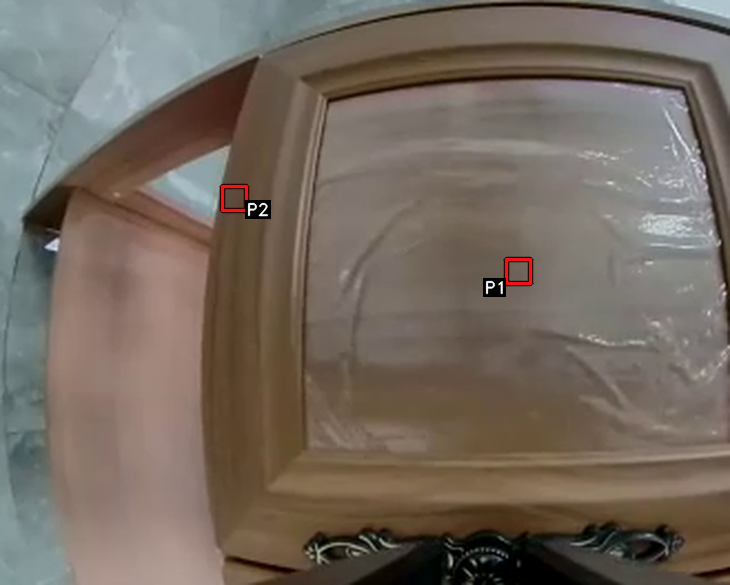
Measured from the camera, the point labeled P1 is 0.113 metres away.
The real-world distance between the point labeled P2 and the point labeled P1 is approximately 0.135 metres.
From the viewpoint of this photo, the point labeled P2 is 0.171 metres away.
